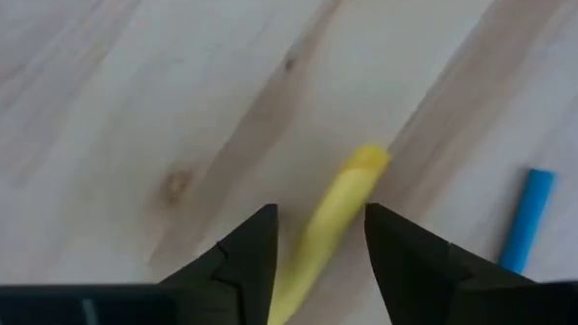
I'm wondering how far the yellow pencil at (334,221) is from the blue pen at (526,219). Answer in cm. Number only. -> 7.8
How far does the blue pen at (526,219) lie from the point of view of this shot in cm? Number only. -> 12.1
How far into the scene is the spot at (236,20), counting from the camera in cm? Number only. -> 11.1
